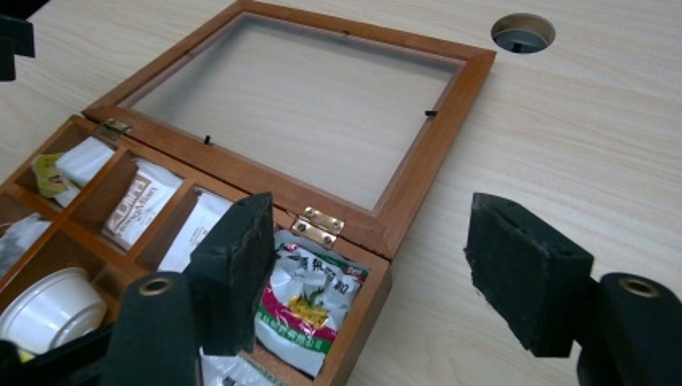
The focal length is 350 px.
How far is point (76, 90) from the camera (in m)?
0.353
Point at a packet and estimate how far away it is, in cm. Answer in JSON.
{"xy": [311, 291], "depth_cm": 17.6}
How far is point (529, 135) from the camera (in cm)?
24.8
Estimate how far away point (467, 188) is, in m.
0.238
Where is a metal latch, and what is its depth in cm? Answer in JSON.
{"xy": [319, 225], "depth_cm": 18.5}
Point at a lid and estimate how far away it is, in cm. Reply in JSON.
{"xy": [309, 103], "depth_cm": 29.4}
